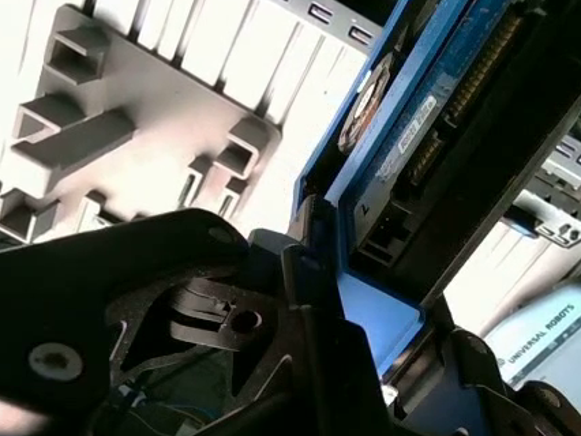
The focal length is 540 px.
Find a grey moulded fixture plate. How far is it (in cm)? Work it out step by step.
Pixel: (150, 138)
Edges: (32, 101), (231, 217)
Apparent size = √((231 − 32)² + (217 − 101)²) = 230 px
Actual size ≈ 18.9 cm
Depth = focal length × actual size / apparent size = 540 × 18.9 / 230 = 44.4 cm
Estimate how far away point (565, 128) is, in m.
0.121
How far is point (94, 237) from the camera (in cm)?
9.1
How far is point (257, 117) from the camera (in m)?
0.457
